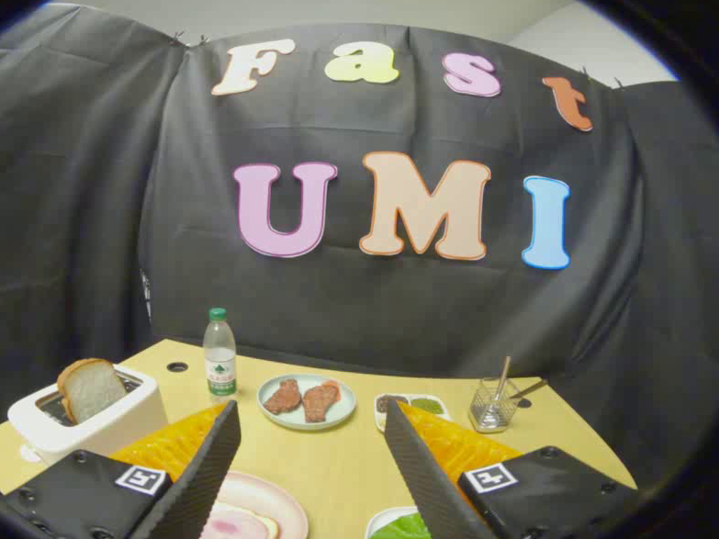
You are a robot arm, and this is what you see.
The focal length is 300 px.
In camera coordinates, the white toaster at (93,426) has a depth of 170mm.
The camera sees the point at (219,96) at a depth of 833mm.
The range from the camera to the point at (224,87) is 830mm.
